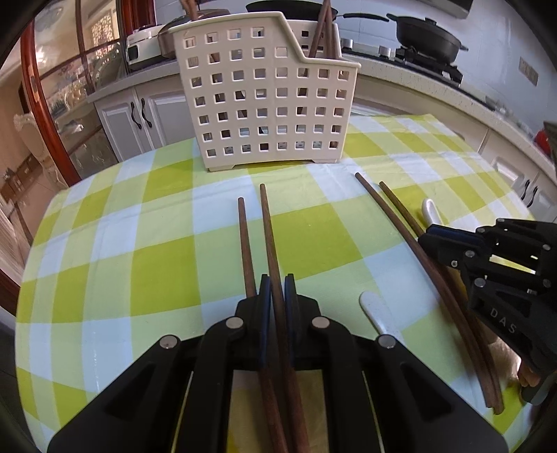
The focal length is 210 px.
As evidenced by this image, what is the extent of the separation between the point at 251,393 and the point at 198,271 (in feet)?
0.28

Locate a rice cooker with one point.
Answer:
(142, 47)

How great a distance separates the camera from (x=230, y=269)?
0.456ft

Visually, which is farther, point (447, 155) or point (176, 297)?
point (447, 155)

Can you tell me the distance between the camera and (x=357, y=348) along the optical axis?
0.07 meters

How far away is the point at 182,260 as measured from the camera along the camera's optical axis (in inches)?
5.63

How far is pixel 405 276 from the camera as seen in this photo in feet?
0.43

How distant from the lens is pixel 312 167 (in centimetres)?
20.6

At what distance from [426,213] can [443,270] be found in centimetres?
5.2

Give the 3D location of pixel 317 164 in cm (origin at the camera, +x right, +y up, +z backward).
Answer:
(4.0, 6.6, -20.9)

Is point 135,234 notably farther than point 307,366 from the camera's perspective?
Yes

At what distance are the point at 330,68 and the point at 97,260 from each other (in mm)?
256

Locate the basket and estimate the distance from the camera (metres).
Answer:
(264,104), 0.155 metres

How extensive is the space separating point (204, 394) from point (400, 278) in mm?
137

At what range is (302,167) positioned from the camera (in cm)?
20.7

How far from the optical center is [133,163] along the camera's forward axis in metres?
0.23

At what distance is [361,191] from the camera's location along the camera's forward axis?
18.5 cm

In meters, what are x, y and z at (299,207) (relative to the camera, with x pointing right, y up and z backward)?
(0.017, 0.018, -0.173)

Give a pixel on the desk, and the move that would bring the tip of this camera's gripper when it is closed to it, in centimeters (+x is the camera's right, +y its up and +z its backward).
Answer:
(104, 244), offset (-16.2, 2.1, -2.1)

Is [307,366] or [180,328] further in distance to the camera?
[180,328]
